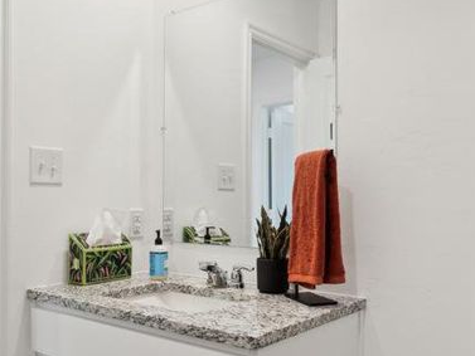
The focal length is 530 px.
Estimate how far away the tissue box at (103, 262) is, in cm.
191.3
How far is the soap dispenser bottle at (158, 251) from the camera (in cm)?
207.0
